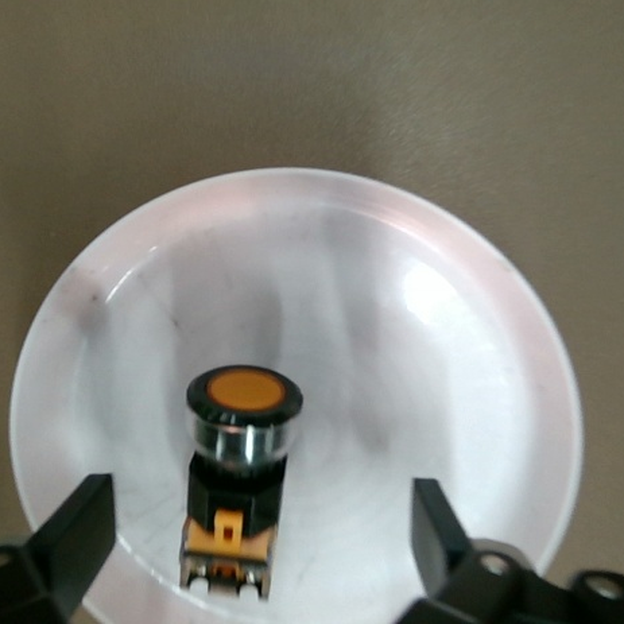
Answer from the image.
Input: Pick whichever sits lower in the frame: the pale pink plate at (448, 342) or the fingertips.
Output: The fingertips.
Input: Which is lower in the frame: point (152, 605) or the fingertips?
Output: Point (152, 605).
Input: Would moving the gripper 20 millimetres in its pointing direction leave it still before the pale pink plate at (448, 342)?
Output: No.
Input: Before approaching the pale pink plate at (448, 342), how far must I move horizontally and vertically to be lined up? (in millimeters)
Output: Right: 57 millimetres / up: 46 millimetres.
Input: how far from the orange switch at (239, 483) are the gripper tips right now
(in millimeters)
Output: 18 millimetres.
